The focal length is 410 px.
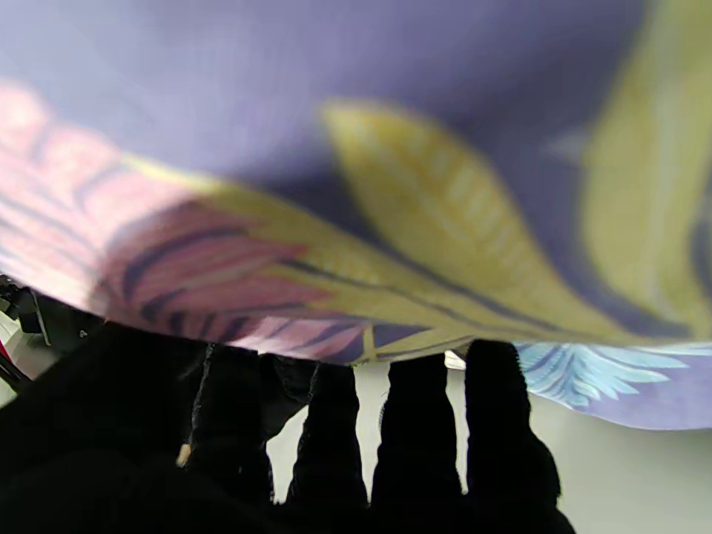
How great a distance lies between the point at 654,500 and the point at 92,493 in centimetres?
50.1

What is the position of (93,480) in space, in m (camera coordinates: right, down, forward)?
(-0.033, 0.027, 0.047)

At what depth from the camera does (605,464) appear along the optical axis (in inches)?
17.08

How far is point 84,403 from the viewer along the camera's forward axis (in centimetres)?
5.6

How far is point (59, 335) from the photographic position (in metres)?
0.200

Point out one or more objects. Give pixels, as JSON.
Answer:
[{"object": "pillowcase", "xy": [377, 222]}]

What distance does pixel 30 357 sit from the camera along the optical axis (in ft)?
0.673

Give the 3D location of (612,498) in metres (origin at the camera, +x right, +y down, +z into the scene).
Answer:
(0.253, 0.228, 0.409)

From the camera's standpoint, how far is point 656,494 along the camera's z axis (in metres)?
0.393

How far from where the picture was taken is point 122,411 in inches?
2.28

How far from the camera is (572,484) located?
0.436 m

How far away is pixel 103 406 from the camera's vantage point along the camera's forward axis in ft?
0.187
